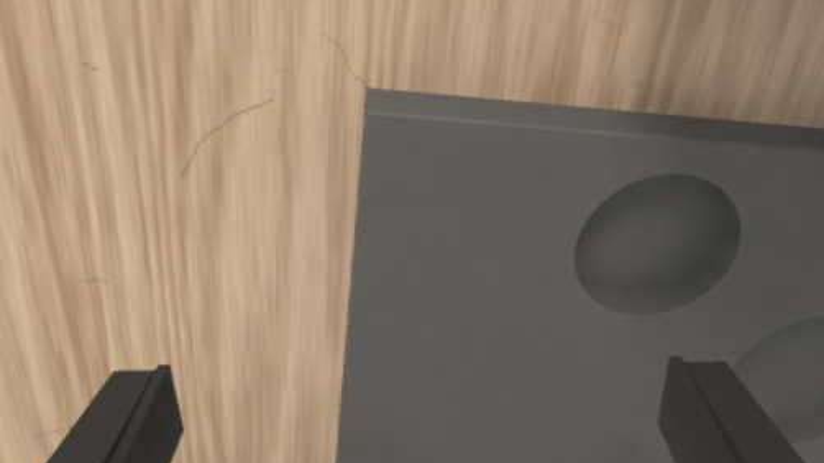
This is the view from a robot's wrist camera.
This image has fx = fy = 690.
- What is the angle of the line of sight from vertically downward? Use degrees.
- approx. 32°
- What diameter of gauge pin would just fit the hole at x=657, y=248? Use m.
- approx. 0.033 m
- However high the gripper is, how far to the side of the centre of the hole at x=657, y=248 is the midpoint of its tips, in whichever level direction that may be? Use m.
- approx. 0.048 m
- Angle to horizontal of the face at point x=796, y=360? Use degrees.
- approx. 0°
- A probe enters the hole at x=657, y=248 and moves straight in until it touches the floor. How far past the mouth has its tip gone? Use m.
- approx. 0.008 m
